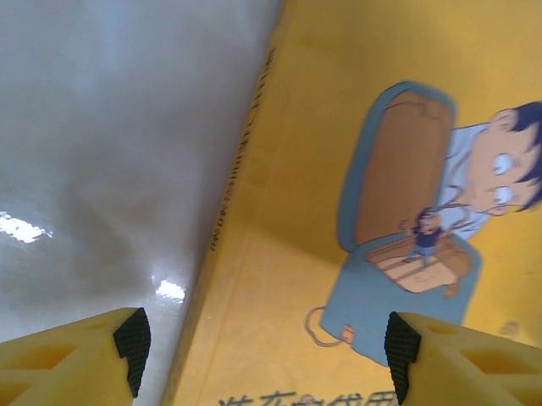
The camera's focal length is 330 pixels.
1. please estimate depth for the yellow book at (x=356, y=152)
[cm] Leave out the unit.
10.0
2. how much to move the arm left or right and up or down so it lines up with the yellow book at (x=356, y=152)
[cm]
2.6 right, then 4.2 up
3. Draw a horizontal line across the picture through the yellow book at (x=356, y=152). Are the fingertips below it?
yes
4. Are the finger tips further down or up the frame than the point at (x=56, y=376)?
up
